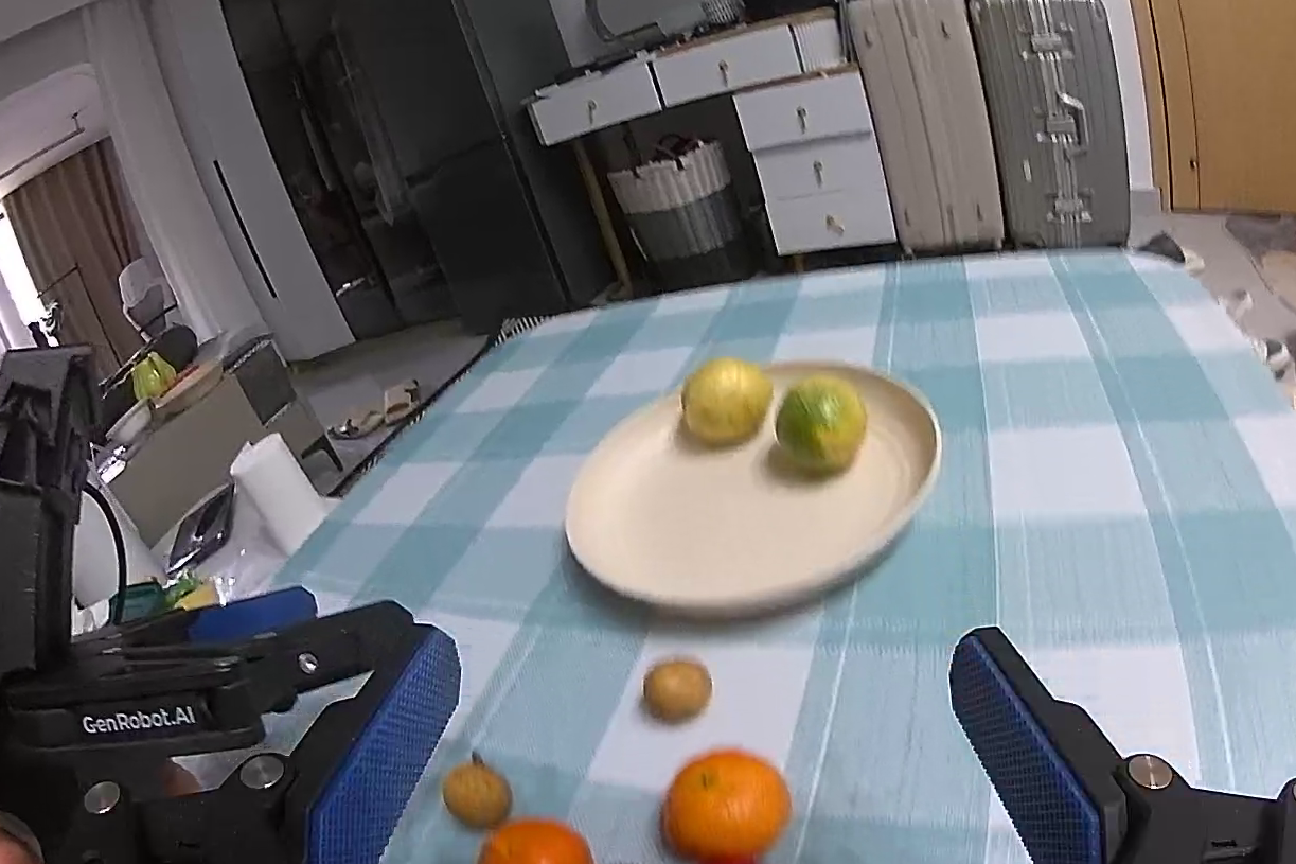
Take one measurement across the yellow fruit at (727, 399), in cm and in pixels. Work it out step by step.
Real span ≈ 5.1 cm
Edges: (727, 357), (727, 447)
Span in pixels = 447 - 357 = 90 px
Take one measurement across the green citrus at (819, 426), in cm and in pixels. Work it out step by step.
Real span ≈ 4.6 cm
Edges: (778, 410), (862, 444)
Span in pixels = √((862 - 778)² + (444 - 410)²) = 91 px
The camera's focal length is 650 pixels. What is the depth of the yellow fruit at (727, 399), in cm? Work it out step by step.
Distance = focal length × real span / span in pixels = 650 × 5.1 / 90 = 36.8 cm
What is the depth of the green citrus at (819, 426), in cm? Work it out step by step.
Distance = focal length × real span / span in pixels = 650 × 4.6 / 91 = 32.9 cm
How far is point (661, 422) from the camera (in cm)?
40.5
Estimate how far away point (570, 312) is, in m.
2.098
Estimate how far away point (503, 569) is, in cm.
35.9
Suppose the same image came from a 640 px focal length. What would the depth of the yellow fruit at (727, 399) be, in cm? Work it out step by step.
Distance = focal length × real span / span in pixels = 640 × 5.1 / 90 = 36.3 cm
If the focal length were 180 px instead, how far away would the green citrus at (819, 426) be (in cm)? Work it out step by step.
Distance = focal length × real span / span in pixels = 180 × 4.6 / 91 = 9.1 cm
